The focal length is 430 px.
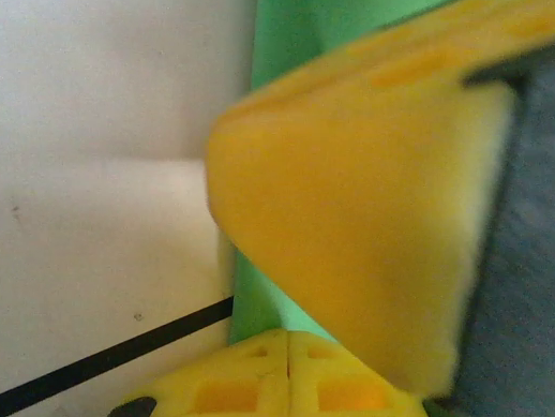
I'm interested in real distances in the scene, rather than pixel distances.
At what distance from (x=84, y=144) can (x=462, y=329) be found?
0.057m

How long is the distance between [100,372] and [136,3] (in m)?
0.061

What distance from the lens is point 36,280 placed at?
63mm

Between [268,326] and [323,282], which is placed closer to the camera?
[323,282]

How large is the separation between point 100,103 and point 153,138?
0.010 meters

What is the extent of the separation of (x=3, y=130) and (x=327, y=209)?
47mm

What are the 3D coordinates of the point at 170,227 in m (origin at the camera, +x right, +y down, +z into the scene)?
(-0.019, 0.003, 0.076)

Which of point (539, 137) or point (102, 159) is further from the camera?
point (102, 159)

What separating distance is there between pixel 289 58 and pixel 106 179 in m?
0.044

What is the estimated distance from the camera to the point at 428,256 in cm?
3.8

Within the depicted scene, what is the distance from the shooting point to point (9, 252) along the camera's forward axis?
61 millimetres

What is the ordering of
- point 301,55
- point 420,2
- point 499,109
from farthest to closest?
1. point 420,2
2. point 301,55
3. point 499,109

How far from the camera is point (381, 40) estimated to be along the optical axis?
0.061 meters

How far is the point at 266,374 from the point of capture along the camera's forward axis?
7.2 cm

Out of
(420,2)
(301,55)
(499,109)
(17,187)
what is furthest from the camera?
(420,2)

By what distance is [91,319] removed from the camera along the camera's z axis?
6.9cm

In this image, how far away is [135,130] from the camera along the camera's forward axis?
0.228 ft

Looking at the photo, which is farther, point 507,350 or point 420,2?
point 420,2

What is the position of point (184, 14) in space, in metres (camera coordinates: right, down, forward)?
(-0.016, -0.033, 0.072)

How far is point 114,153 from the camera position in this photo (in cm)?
6.8

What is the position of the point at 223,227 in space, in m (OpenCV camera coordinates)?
(-0.008, 0.003, 0.063)

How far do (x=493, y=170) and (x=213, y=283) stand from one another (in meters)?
0.061

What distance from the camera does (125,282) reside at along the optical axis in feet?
0.236
